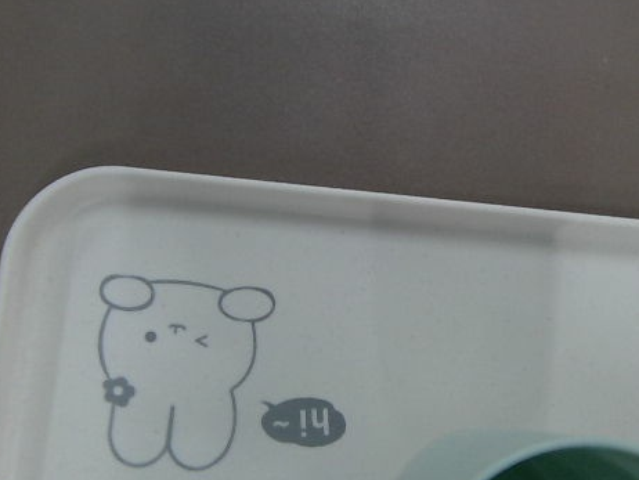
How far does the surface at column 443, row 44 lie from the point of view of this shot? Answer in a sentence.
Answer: The scene depth at the surface at column 443, row 44 is 0.24 m.
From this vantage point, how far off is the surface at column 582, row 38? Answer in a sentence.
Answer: From where the picture was taken, the surface at column 582, row 38 is about 0.24 m away.
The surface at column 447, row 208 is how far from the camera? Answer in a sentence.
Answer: The picture puts the surface at column 447, row 208 at a depth of 0.23 m.
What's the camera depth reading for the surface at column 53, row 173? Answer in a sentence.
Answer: In camera coordinates, the surface at column 53, row 173 has a depth of 0.23 m.
